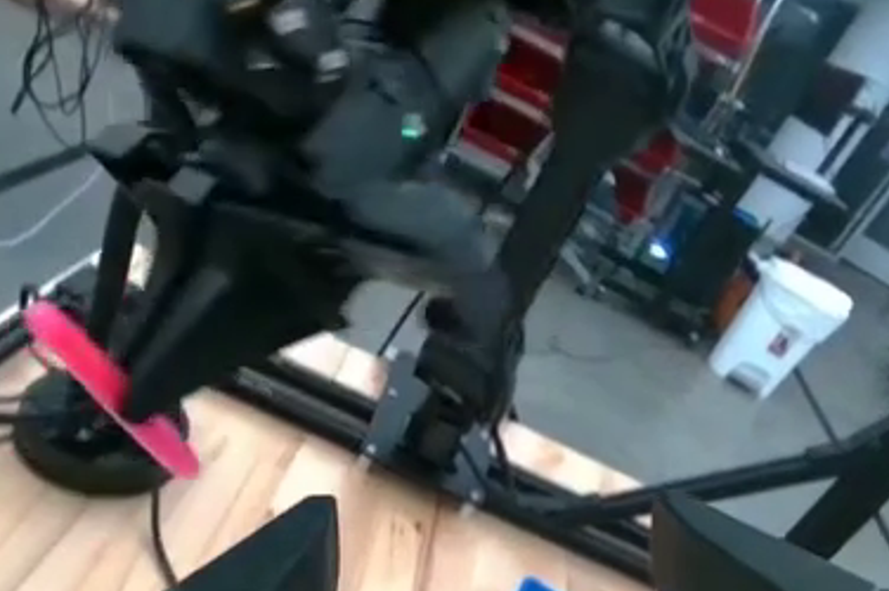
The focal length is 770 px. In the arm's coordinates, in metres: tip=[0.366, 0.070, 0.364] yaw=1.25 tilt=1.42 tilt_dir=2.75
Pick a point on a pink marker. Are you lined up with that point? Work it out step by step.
Pink marker: at (55, 332)
Going straight down, the gripper lands: below the image
Error right in the image: about -0.103 m
Error up in the image: about 0.124 m
Image right, in the arm's axes = (cos(yaw), sin(yaw)) = (cos(1.25), sin(1.25)) = (0.315, 0.949)
Image up, in the arm's axes = (-sin(yaw), cos(yaw)) = (-0.949, 0.315)
Move = error right * image right + error up * image up = -0.103 * (0.315, 0.949) + 0.124 * (-0.949, 0.315) = (-0.150, -0.059) m
New position = tip + move = (0.366, 0.070) + (-0.150, -0.059) = (0.216, 0.011) m
Distance to move = sqrt((-0.150)^2 + (-0.059)^2) = 0.161 m
Lined up (within 0.02 m)? 0.161 >= 0.02, so no
